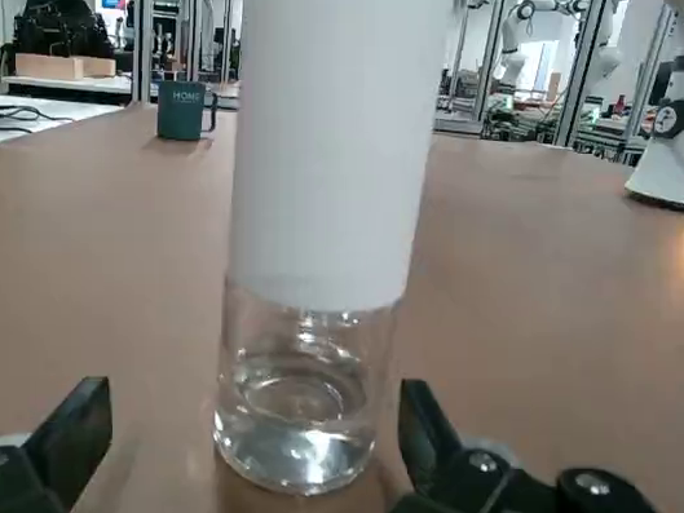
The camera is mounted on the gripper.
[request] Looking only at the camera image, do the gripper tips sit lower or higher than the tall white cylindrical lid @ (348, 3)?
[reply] lower
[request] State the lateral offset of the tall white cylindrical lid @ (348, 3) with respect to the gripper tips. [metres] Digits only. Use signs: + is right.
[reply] 0.024
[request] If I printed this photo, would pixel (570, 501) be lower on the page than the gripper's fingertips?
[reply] yes
